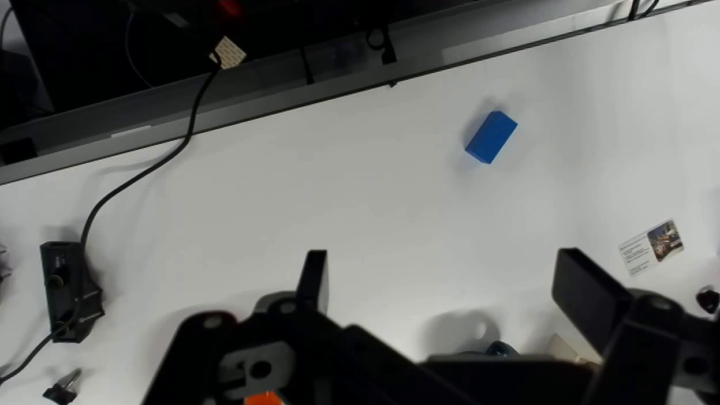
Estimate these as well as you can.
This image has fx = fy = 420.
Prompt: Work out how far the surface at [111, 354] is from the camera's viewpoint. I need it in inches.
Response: Roughly 23.0 in.

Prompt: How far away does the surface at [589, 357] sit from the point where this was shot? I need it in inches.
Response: The depth is 22.1 in.

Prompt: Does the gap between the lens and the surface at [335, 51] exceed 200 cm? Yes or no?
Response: no

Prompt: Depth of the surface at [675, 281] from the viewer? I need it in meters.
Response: 0.597 m.

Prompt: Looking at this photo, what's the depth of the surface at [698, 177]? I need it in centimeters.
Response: Roughly 56.9 cm from the viewpoint.

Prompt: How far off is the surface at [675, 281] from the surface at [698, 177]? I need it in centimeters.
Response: Around 15.0 cm, point to point.

